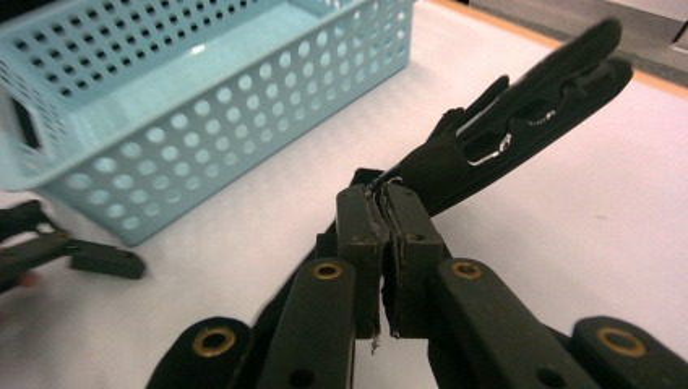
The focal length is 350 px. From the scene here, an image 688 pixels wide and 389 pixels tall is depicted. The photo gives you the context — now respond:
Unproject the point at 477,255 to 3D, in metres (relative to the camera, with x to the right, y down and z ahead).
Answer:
(0.079, 0.036, 0.207)

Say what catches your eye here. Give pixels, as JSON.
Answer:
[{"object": "glove", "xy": [520, 114]}]

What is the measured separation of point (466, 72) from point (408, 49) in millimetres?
53

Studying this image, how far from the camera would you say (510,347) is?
0.05 meters

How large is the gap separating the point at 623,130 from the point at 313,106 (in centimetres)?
22.1

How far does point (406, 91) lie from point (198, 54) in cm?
22.6

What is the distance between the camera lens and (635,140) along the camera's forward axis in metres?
0.24

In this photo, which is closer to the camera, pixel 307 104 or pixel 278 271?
pixel 278 271

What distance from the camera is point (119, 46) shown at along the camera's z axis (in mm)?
339

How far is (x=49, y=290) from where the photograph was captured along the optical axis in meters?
0.23

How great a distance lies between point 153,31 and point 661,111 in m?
0.44

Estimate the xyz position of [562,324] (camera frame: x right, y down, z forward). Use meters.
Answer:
(0.113, 0.068, 0.180)

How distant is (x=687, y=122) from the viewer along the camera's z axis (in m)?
0.24

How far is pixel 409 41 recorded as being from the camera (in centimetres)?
29.3

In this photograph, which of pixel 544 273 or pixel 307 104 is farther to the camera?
pixel 307 104

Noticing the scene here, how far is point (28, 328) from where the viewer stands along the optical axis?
21.6 cm

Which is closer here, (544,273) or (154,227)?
(544,273)

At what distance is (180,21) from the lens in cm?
35.6
